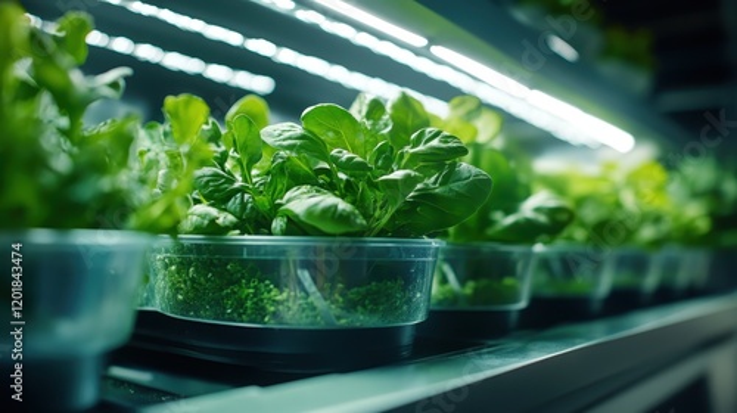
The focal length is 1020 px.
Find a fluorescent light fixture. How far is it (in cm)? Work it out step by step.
Pixel: (183, 62)
Opposite edges: (87, 36), (273, 89)
Apparent size = √((273 − 87)² + (89 − 36)²) = 193 px
Real size ≈ 13.6 cm
Distance from the camera = focal length × real size ÷ apparent size = 1020 × 13.6 ÷ 193 = 71.9 cm
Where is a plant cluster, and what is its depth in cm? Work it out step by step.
Pixel: (319, 170)
Opposite edges: (145, 158), (490, 182)
Apparent size = √((490 − 145)² + (182 − 158)²) = 346 px
Real size ≈ 18.6 cm
Distance from the camera = focal length × real size ÷ apparent size = 1020 × 18.6 ÷ 346 = 54.8 cm
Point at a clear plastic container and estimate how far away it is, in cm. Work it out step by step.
Pixel: (288, 298)
Opposite edges: (143, 301), (429, 295)
Apparent size = √((429 − 143)² + (301 − 295)²) = 286 px
Real size ≈ 15.0 cm
Distance from the camera = focal length × real size ÷ apparent size = 1020 × 15.0 ÷ 286 = 53.5 cm
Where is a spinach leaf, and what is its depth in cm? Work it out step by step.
Pixel: (442, 199)
Opposite edges: (392, 229), (487, 174)
Apparent size = √((487 − 392)² + (229 − 174)²) = 110 px
Real size ≈ 5.9 cm
Distance from the camera = focal length × real size ÷ apparent size = 1020 × 5.9 ÷ 110 = 54.7 cm
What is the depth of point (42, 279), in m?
0.406
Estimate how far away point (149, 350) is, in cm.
60.8
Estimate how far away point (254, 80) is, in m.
0.772
